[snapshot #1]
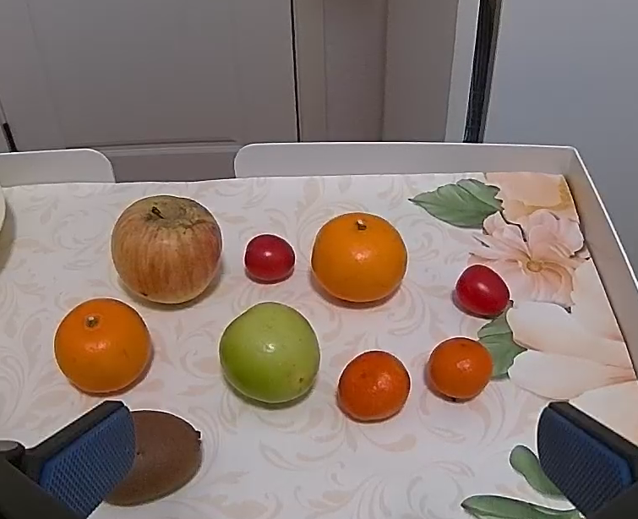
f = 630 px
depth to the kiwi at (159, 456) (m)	0.299
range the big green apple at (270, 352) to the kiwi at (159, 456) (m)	0.080
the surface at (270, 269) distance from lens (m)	0.417
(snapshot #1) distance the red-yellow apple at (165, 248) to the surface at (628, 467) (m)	0.318
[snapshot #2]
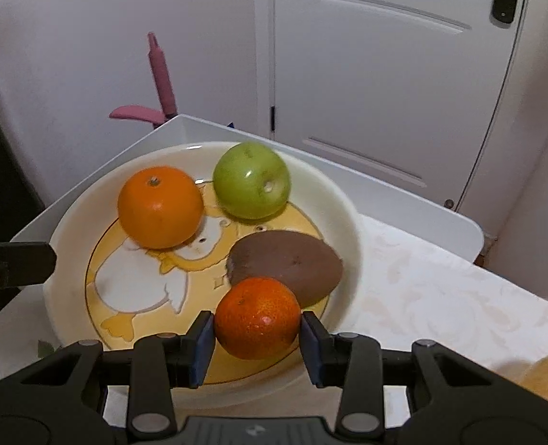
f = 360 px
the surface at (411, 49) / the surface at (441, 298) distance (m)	0.933
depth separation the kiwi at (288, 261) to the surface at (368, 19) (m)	0.726
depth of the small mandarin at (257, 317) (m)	0.125
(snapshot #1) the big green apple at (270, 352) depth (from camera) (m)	0.331
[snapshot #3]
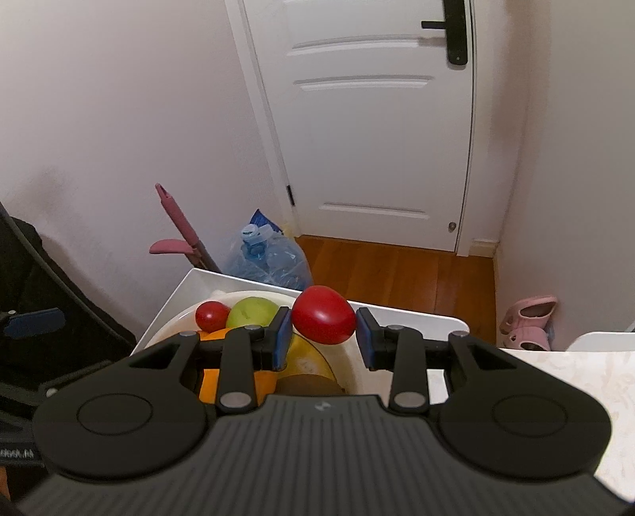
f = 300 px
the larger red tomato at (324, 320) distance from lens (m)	0.128
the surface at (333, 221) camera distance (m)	1.375
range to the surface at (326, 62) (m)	0.869
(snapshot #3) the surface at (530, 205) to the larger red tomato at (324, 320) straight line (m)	0.902
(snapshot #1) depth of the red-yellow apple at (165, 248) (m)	0.373
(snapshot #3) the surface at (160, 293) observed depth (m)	0.777
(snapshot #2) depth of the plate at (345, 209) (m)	0.229
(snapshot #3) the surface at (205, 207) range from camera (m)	0.926
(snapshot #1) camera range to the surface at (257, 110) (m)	1.441
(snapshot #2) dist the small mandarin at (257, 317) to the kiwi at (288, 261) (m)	0.065
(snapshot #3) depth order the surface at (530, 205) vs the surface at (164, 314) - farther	surface at (530, 205)
